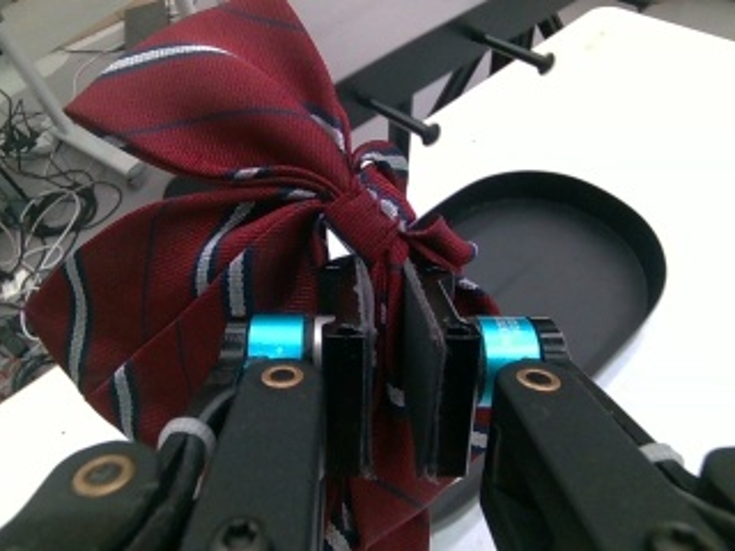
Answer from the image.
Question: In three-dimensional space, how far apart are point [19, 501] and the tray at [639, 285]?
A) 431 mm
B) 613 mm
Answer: A

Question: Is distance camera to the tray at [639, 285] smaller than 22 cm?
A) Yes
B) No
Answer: B

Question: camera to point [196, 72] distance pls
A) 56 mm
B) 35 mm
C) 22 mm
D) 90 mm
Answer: D

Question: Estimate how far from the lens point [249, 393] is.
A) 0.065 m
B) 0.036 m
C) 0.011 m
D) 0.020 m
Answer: A

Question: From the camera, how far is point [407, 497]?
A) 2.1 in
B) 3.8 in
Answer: B

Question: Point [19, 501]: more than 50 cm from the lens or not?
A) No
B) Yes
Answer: A

